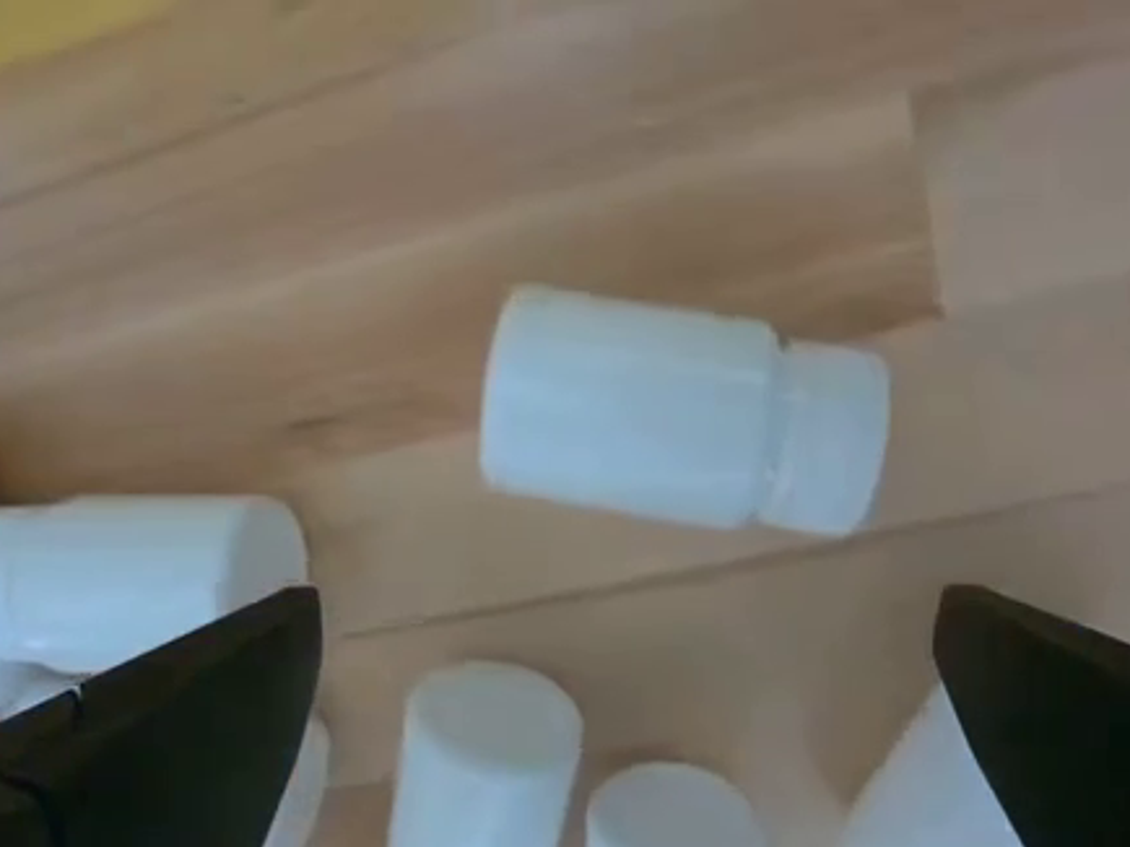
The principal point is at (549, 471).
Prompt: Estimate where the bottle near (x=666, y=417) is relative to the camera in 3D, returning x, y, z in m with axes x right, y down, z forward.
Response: 0.020, -0.010, 0.146

